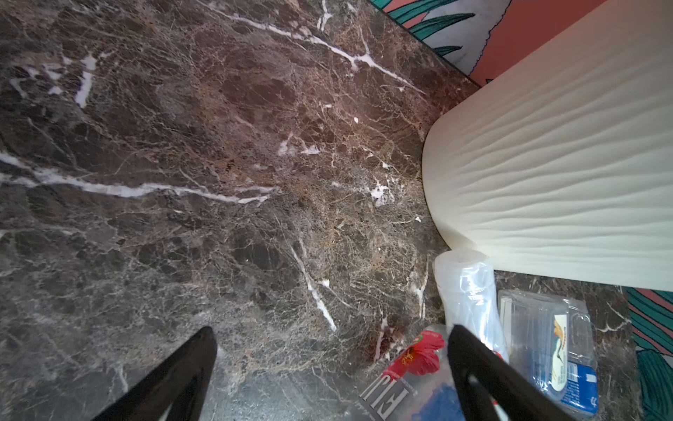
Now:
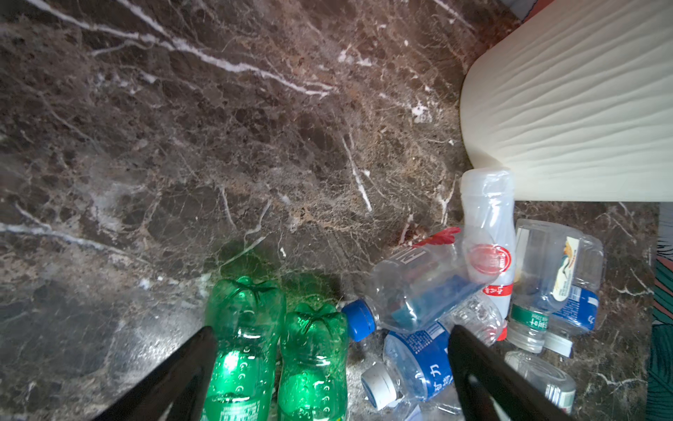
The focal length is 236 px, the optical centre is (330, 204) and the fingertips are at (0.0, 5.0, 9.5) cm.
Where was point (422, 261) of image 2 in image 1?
[406, 408]
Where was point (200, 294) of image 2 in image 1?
out of view
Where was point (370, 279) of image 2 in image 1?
out of view
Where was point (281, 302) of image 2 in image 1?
out of view
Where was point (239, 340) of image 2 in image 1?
out of view
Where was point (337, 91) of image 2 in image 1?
[280, 191]
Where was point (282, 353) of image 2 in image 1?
out of view
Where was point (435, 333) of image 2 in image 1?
out of view
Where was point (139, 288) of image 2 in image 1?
out of view
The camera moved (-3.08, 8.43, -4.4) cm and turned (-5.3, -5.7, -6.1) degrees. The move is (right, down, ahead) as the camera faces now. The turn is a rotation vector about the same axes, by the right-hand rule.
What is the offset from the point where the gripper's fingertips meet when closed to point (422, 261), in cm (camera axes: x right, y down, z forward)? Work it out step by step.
In image 1: (406, 408)
Lens distortion: small
Without the rotation = (406, 408) rotated by (5.3, 5.7, 6.1) degrees = (406, 386)
Disparity in y = 386 - 261 = 125 px
Pixels from centre = 386 - 204 = 182 px
Depth = (focal length * move down - pixels from centre * move ahead) / disparity = (236 * 8.43 - 182 * (-4.4)) / 125 = (1989.48 - (-800.8)) / 125 = 2790.28 / 125 = 22.3 cm
Right of the camera ~ 8.7 cm
Down from the camera ~ 5.0 cm
From the fingertips = (right, down, depth) - fingertips = (8.7, 5.0, 22.3) - (0.0, 5.0, 9.5) = (8.7, 0.0, 12.8) cm
Between the fingers? no
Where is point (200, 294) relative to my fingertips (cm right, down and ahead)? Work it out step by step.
In image 1: out of view, so can't triangulate
Depth ~ 20.8 cm
Right of the camera ~ -11.4 cm
Down from the camera ~ 7.5 cm
From the fingertips = (right, down, depth) - fingertips = (-11.4, 7.5, 20.8) - (0.0, 5.0, 9.5) = (-11.4, 2.5, 11.3) cm
Between the fingers? no
